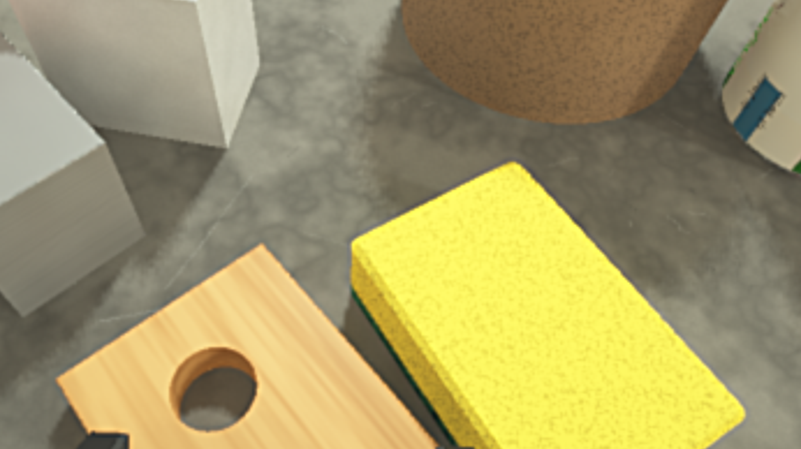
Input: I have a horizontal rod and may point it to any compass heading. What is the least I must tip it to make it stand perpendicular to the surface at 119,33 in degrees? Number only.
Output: 0
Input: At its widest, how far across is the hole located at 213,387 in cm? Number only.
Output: 2.4
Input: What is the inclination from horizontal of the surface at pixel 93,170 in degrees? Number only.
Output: 90
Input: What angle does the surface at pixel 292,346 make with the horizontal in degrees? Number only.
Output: 0
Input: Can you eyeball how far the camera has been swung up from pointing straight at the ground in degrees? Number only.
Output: 33
